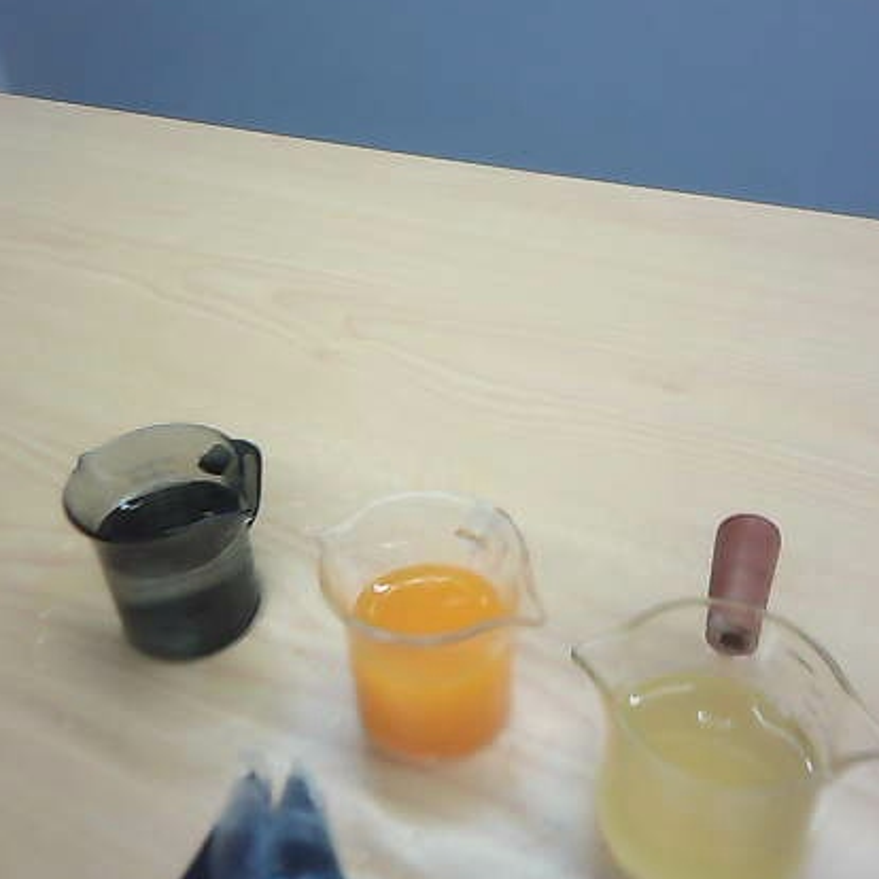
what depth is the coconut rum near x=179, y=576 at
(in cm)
30.9 centimetres
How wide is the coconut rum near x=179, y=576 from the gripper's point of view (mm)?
47 millimetres
